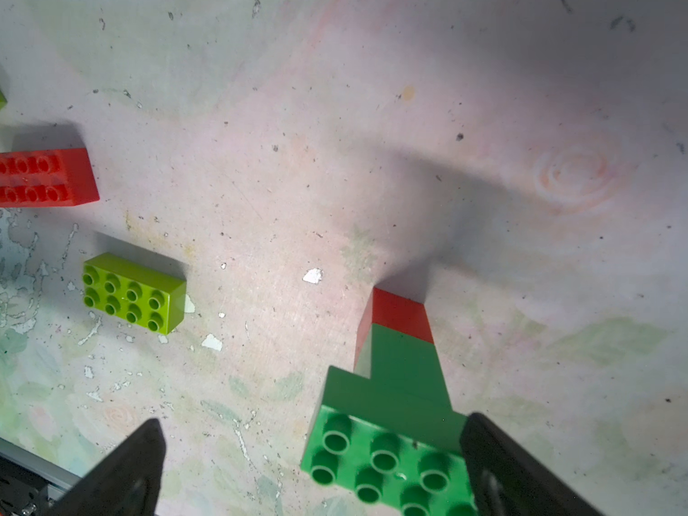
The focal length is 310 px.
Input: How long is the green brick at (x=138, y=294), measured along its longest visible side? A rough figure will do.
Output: 0.07 m
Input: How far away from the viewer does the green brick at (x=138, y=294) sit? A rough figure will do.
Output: 0.20 m
